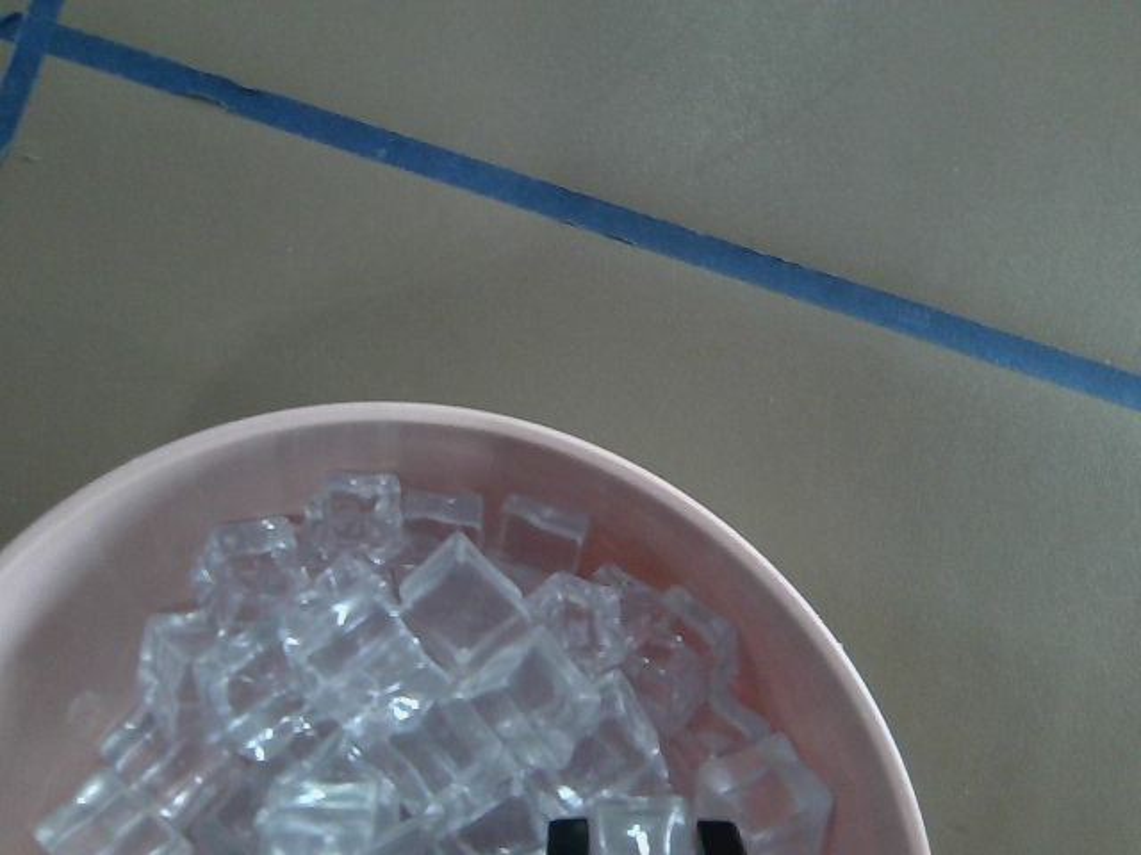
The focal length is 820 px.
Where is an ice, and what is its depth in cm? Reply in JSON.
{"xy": [758, 788], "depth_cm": 18.3}
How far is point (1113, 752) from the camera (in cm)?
24.5
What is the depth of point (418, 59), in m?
0.254
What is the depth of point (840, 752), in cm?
16.3
